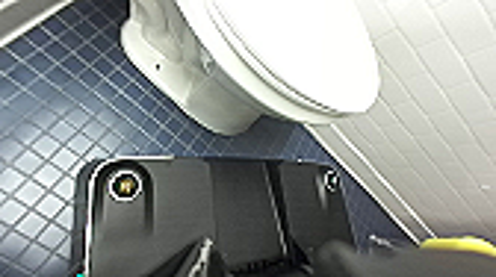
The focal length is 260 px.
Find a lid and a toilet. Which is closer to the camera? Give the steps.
Lid: pixel (302, 36), depth ≈ 52.9 cm
Toilet: pixel (246, 60), depth ≈ 46.7 cm
Depths: 46.7 < 52.9
Answer: toilet
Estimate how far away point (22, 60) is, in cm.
66.2
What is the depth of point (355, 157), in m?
1.182
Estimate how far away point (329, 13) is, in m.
0.595
